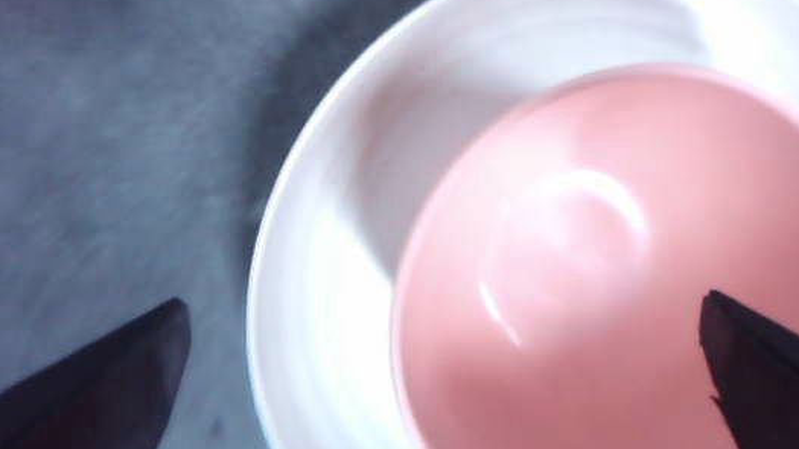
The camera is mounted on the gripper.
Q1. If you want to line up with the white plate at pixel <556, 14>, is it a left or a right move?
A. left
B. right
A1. B

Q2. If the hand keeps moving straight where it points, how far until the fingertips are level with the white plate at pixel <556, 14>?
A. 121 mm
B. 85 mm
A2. B

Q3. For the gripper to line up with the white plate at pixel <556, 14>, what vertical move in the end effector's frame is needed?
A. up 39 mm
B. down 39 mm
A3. A

